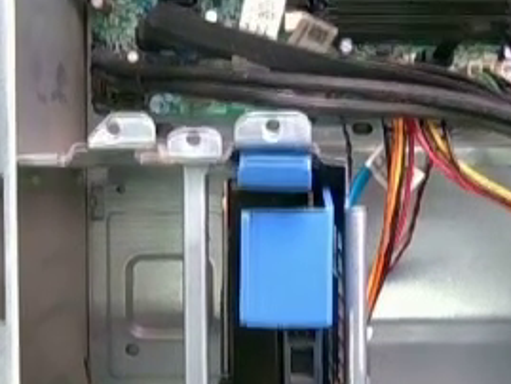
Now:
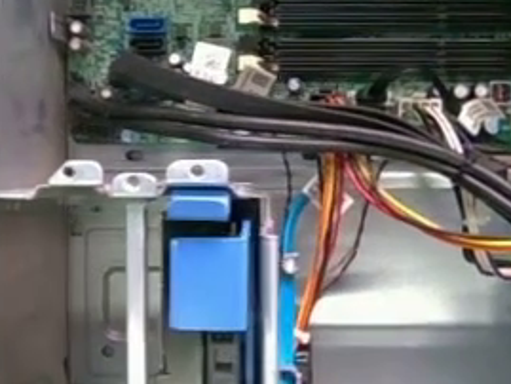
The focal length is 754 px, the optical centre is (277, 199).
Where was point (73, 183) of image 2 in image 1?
[118, 144]
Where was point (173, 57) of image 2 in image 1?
[210, 16]
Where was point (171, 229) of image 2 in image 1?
[239, 200]
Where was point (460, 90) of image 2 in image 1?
out of view
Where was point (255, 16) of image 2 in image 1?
out of view
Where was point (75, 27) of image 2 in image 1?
out of view
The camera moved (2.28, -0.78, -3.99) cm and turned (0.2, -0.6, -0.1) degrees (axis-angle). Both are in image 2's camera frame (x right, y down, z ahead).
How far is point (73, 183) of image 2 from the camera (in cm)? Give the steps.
Same point in image 1: (118, 144)
Lens distortion: small
Corrected for the turn = (118, 144) rotated by (-0.2, 0.6, 0.1) degrees = (126, 146)
Shift in x = 126 - 73 = 53 px
Pixels from centre = 126 - 277 = -151 px
Depth = (focal length × move right - pixels from centre × move ahead) / shift = (754 × 2.28 - (-151) × (-3.99)) / 53 = (1719.12 - 602.49) / 53 = 1116.63 / 53 = 21.1 cm
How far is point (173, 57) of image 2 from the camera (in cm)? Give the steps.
Same point in image 1: (210, 16)
Lens distortion: small
Corrected for the turn = (210, 16) rotated by (-0.2, 0.6, 0.1) degrees = (218, 19)
Shift in x = 218 - 173 = 45 px
Pixels from centre = 218 - 277 = -59 px
Depth = (focal length × move right - pixels from centre × move ahead) / shift = (754 × 2.28 - (-59) × (-3.99)) / 45 = (1719.12 - 235.41) / 45 = 1483.71 / 45 = 33.0 cm
